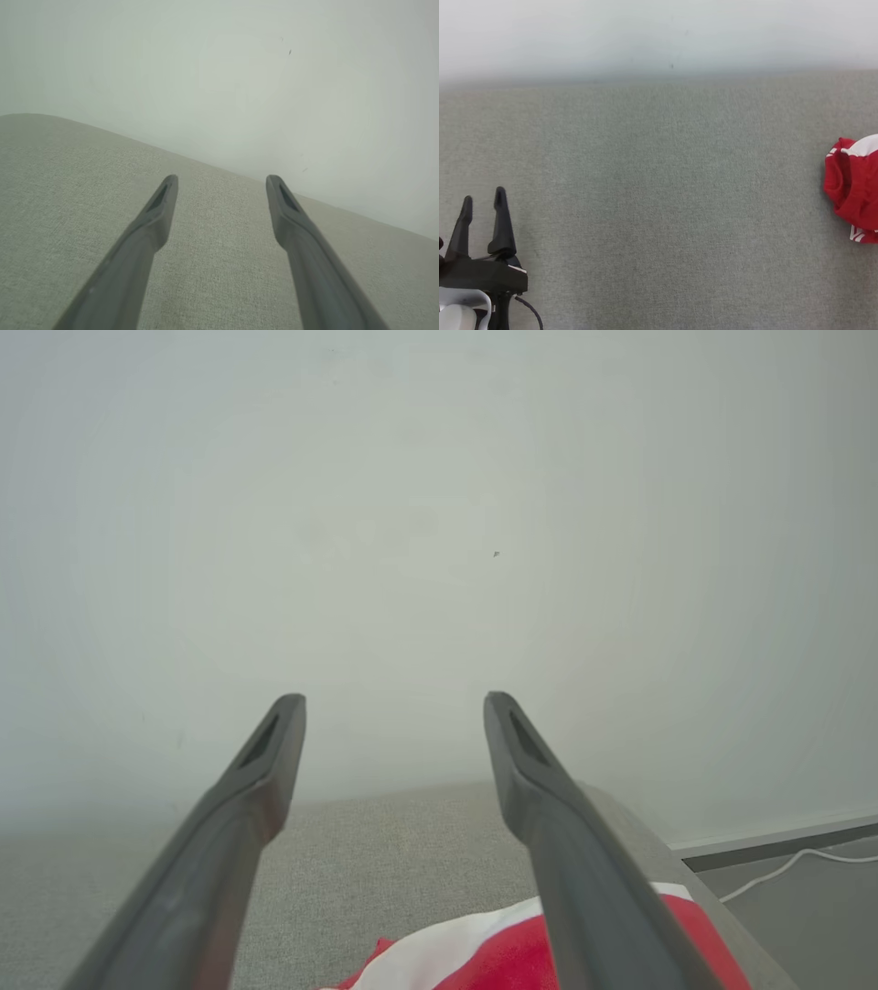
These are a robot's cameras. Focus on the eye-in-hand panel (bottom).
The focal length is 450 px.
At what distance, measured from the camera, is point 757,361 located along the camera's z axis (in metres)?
0.463

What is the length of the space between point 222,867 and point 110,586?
47.6 cm

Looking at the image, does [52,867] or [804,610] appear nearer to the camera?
[52,867]

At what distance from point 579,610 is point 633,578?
7.0 centimetres

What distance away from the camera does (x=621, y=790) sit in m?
0.631

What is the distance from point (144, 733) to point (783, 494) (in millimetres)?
769

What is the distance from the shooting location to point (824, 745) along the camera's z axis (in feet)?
2.170

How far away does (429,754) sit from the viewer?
1.827ft

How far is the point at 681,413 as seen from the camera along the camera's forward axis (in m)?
0.469

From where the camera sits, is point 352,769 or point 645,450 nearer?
point 645,450

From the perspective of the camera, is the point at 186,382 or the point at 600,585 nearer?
the point at 186,382

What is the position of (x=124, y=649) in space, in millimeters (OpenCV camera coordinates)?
(-330, -11, 446)

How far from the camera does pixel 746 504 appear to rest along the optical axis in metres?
0.515

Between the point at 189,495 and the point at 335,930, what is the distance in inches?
15.39

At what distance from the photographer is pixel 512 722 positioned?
97mm

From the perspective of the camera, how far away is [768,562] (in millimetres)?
544

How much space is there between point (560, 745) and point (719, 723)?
22.0 centimetres

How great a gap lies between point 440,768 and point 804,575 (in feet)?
1.635

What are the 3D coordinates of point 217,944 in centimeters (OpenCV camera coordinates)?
(-3.0, 3.9, 5.9)

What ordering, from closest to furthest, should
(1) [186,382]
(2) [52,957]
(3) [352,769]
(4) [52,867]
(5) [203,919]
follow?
1. (5) [203,919]
2. (2) [52,957]
3. (4) [52,867]
4. (1) [186,382]
5. (3) [352,769]

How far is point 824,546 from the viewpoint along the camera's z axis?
1.801 feet

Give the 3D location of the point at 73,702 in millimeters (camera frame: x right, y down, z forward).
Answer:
(-397, 47, 456)

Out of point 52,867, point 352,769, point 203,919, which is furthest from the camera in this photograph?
point 352,769
